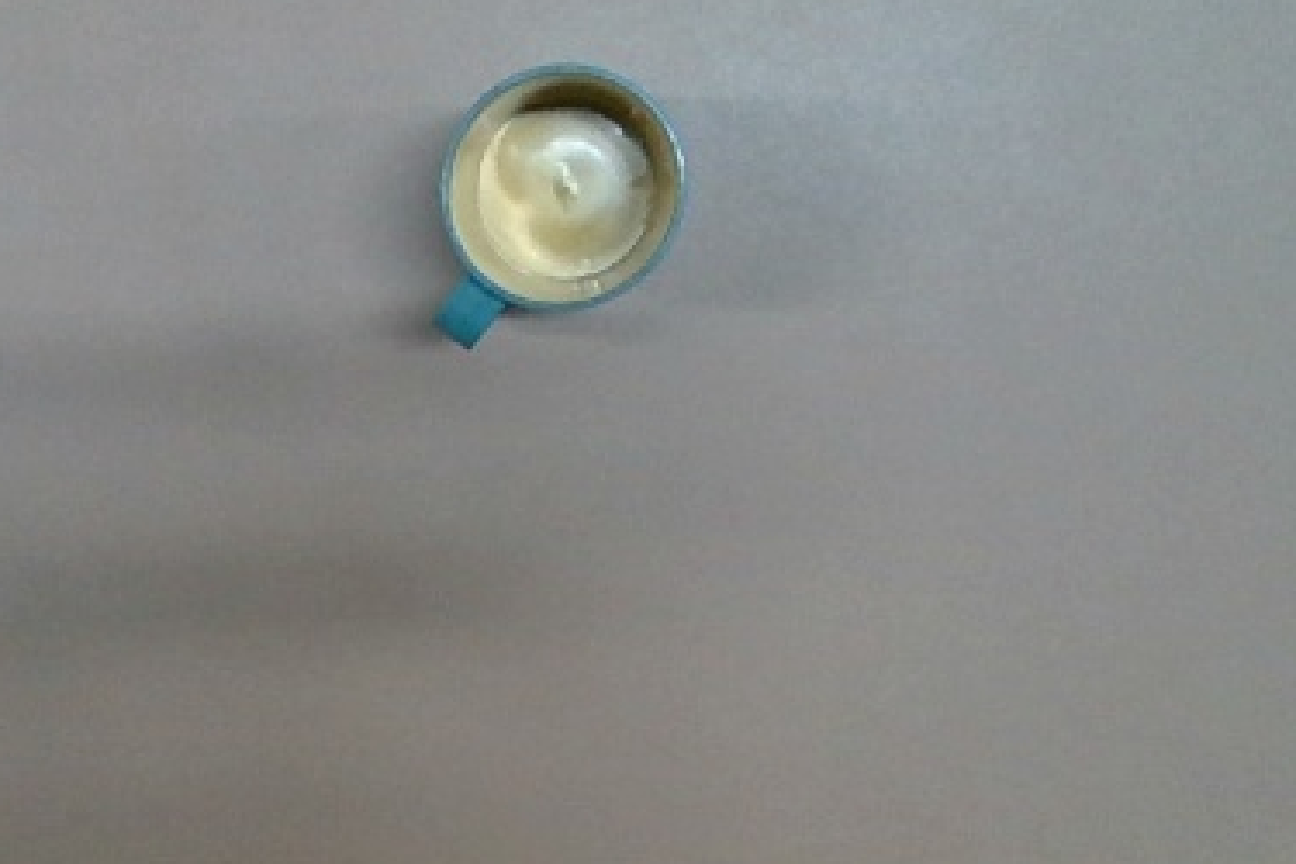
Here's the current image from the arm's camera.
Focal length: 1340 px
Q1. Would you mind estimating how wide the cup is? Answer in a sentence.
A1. My estimate is 92 mm.

